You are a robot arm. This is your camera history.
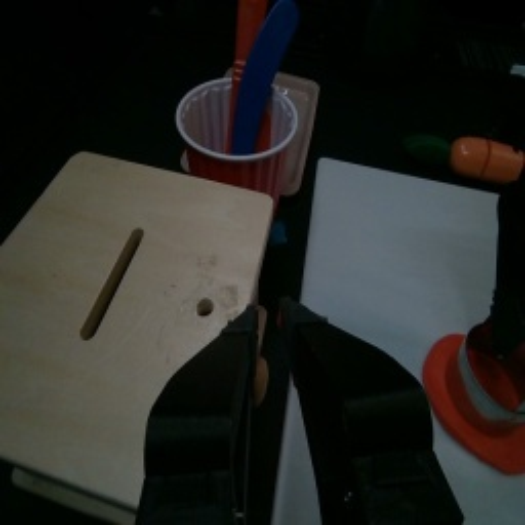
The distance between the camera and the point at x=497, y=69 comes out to 53 centimeters.
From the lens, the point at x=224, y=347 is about 10 centimeters away.
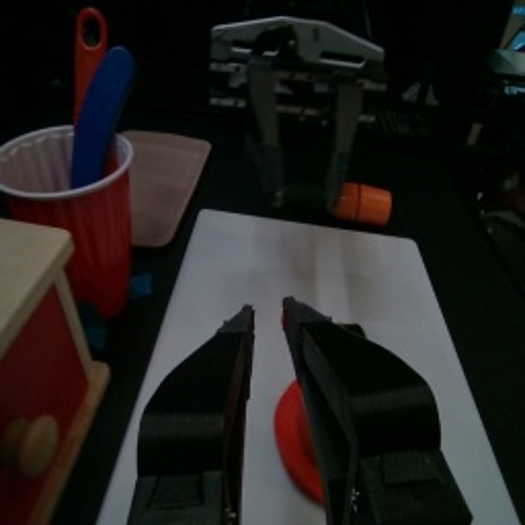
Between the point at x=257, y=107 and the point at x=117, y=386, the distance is 19 centimeters.
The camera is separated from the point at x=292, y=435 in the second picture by 21 centimeters.
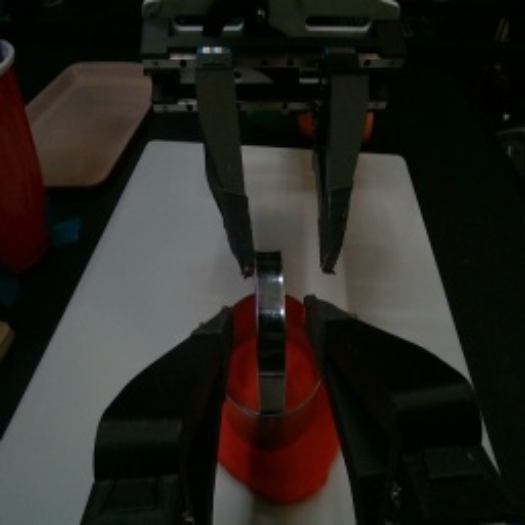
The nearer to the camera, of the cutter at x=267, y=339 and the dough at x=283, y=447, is the cutter.
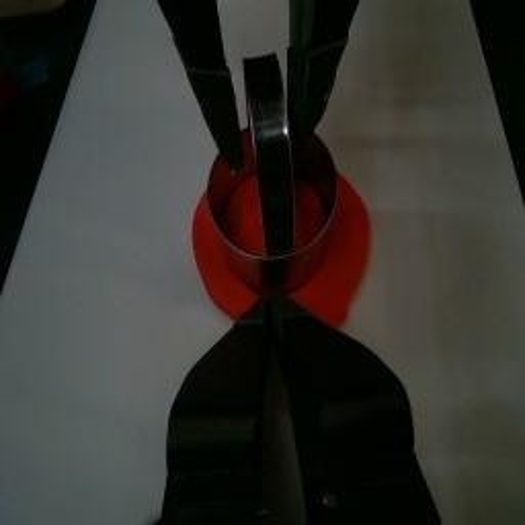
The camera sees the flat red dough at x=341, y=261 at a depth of 14 centimeters.
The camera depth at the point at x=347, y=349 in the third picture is 10 centimeters.
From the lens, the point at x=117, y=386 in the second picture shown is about 24 centimeters away.
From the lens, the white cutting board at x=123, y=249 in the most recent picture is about 17 centimeters away.
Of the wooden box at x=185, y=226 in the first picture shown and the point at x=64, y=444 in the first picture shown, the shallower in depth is the point at x=64, y=444 in the first picture shown.
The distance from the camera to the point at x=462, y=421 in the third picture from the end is 24 centimeters.
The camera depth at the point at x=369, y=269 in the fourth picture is 15 centimeters.
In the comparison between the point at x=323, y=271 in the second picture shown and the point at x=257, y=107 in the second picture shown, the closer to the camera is the point at x=257, y=107 in the second picture shown.
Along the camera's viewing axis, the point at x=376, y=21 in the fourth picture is 20 centimeters out.
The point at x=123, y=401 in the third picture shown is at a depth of 8 centimeters.
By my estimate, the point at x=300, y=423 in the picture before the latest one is 15 centimeters from the camera.
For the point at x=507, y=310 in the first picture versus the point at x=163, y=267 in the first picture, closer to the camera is the point at x=163, y=267 in the first picture.
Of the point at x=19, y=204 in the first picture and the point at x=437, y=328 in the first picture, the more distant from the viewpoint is the point at x=19, y=204 in the first picture.
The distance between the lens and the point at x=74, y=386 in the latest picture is 15 centimeters.
